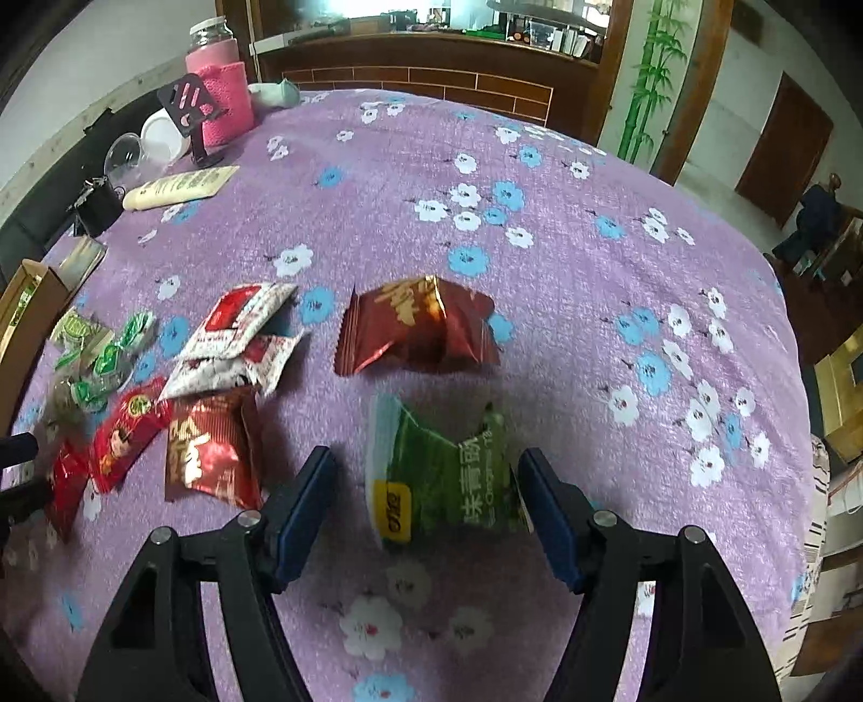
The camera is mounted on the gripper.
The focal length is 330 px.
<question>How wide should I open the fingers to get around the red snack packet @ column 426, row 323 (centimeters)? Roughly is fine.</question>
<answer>4 centimeters</answer>
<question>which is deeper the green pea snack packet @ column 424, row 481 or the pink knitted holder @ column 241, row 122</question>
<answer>The pink knitted holder</answer>
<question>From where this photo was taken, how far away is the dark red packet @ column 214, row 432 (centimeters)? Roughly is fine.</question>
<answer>9 centimeters</answer>
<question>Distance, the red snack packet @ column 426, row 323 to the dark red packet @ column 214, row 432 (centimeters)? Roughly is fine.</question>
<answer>8 centimeters</answer>
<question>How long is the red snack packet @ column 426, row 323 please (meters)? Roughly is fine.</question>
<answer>0.06 meters</answer>
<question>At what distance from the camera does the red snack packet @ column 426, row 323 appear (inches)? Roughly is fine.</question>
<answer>5 inches</answer>
